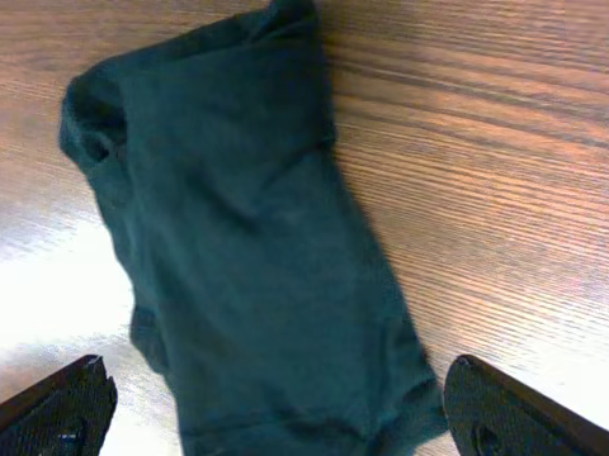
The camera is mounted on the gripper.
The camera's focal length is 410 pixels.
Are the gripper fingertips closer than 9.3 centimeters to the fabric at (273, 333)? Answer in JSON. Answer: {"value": false}
